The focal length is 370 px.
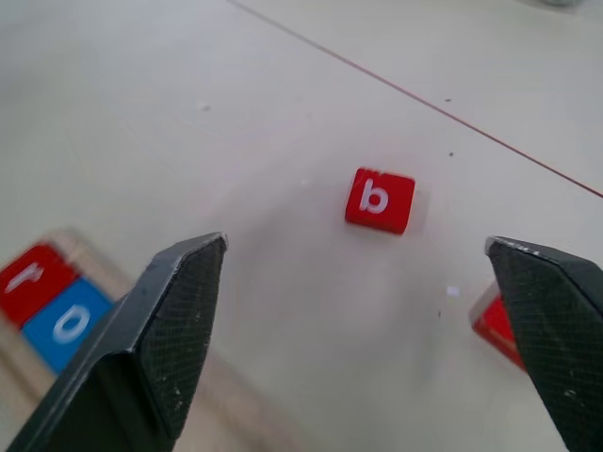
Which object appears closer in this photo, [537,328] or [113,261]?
[537,328]

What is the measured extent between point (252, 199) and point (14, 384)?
0.416ft

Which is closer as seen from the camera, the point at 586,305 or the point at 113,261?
the point at 586,305

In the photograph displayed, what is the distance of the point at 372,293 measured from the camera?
0.538ft

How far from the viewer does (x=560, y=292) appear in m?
0.07

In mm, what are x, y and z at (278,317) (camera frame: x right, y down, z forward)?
(-8, 39, 155)

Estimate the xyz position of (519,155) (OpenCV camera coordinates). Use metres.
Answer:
(0.124, -0.039, 0.205)

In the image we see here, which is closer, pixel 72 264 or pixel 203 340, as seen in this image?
pixel 203 340

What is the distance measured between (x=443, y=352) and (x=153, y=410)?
0.12 metres

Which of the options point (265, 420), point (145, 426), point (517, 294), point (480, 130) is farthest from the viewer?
point (480, 130)

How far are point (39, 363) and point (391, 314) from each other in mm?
148

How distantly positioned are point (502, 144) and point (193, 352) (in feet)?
0.67

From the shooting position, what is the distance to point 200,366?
0.08m

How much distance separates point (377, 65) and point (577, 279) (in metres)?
0.22

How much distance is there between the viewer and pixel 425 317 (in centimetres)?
15.7

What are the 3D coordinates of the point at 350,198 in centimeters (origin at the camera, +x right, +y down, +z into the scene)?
(2.7, -1.4, 18.8)

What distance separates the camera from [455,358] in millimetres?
145

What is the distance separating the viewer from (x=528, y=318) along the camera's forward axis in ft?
0.28

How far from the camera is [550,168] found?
0.657 feet

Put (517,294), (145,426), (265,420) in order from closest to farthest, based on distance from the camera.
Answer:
1. (145,426)
2. (517,294)
3. (265,420)

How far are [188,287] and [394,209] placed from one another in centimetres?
13.0

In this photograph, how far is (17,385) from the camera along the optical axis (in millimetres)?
146

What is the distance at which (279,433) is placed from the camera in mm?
133
